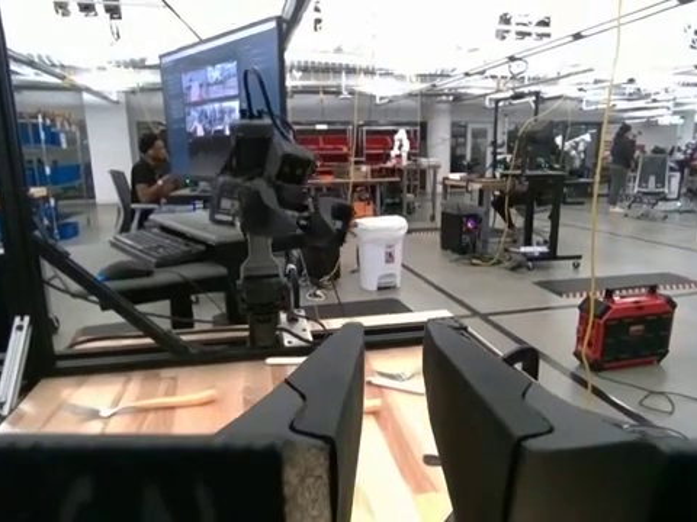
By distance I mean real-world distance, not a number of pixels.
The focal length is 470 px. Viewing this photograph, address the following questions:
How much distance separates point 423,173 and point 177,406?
17.819 feet

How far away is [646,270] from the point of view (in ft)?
14.442

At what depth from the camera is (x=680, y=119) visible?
564.9 centimetres

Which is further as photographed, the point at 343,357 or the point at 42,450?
the point at 343,357

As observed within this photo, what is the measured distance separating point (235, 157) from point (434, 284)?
145.22 inches

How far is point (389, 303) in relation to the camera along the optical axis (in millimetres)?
3703

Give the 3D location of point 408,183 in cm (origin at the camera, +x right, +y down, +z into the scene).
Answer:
(74.6, -96.1, 582.3)

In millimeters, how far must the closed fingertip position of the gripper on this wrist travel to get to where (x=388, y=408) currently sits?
584

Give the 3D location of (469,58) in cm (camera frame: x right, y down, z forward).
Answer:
(140.4, -234.6, 542.8)

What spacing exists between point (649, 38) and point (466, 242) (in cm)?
319.3

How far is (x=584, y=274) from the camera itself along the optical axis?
14.273ft

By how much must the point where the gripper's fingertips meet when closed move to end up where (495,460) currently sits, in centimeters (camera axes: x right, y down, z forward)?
(1.2, 1.2, -3.7)

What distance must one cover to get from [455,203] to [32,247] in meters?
4.909

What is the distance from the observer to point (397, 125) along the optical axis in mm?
5639

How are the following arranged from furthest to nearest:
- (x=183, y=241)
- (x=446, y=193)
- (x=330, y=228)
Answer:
(x=446, y=193), (x=183, y=241), (x=330, y=228)

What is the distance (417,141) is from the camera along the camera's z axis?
572.0 cm

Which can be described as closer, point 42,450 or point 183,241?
point 42,450

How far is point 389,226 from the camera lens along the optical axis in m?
3.964

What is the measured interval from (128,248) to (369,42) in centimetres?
464.6

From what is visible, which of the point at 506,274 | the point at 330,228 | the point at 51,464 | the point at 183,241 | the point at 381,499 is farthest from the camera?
the point at 506,274

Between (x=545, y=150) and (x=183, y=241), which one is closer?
(x=183, y=241)

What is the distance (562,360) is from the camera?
2.680 m

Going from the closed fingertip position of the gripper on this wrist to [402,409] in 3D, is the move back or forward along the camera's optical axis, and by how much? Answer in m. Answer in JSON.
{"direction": "forward", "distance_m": 0.546}

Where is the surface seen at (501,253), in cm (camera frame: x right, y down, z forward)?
(159.9, -8.4, 490.2)

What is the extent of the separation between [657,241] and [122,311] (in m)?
6.123

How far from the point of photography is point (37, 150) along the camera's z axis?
15.922 ft

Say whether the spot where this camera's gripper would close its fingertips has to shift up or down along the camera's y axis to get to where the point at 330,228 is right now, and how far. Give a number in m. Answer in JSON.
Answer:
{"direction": "up", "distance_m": 0.059}
